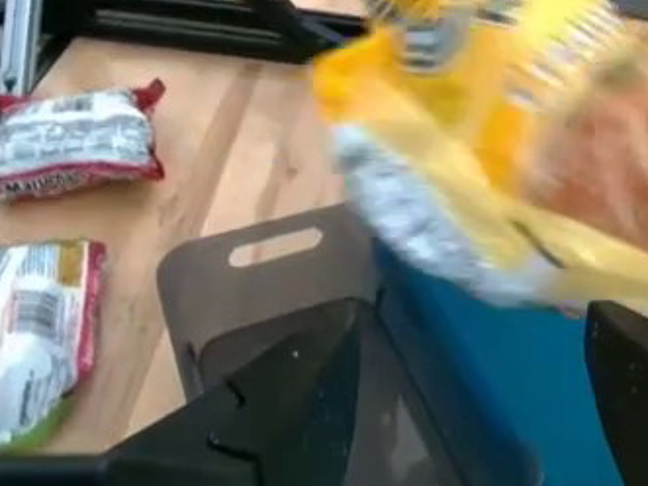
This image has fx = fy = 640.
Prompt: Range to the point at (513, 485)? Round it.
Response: 29 cm.

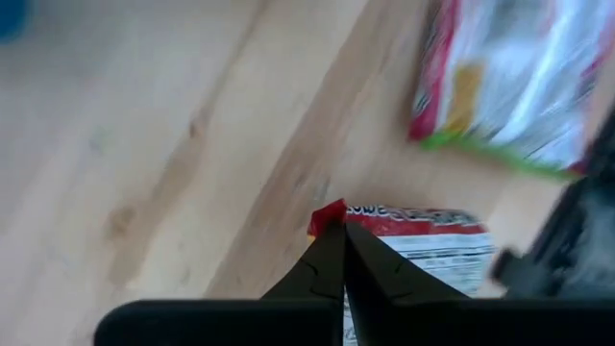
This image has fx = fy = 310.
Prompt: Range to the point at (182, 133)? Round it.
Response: 15 cm.

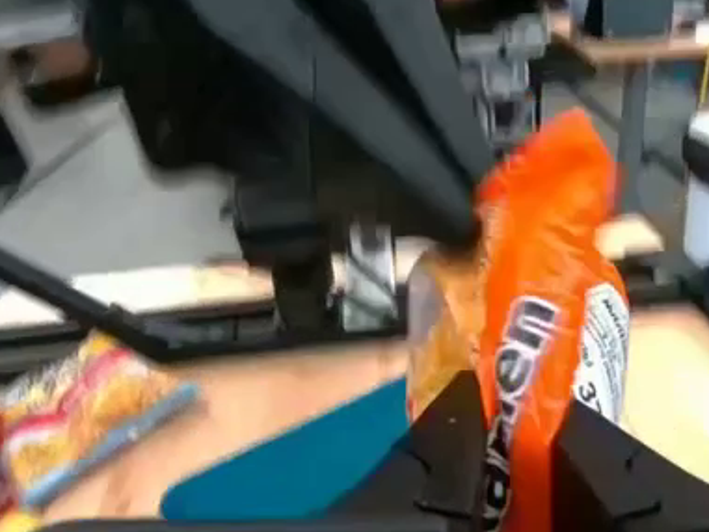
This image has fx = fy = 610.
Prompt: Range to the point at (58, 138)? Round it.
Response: 410 cm.

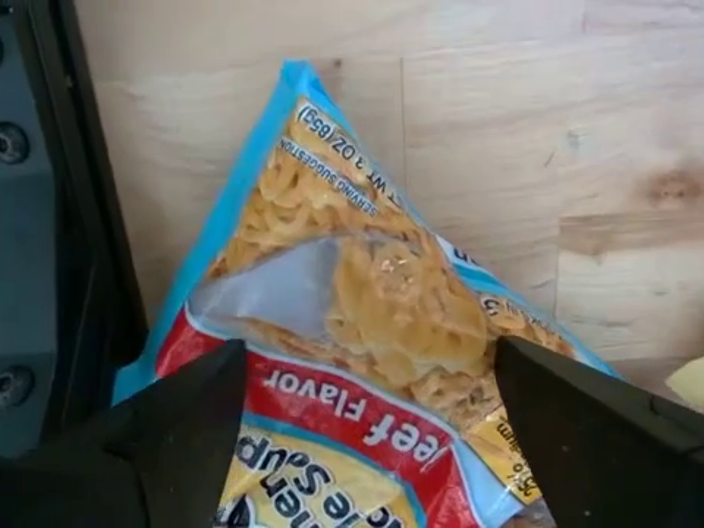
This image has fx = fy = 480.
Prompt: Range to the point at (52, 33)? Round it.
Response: 11 cm.

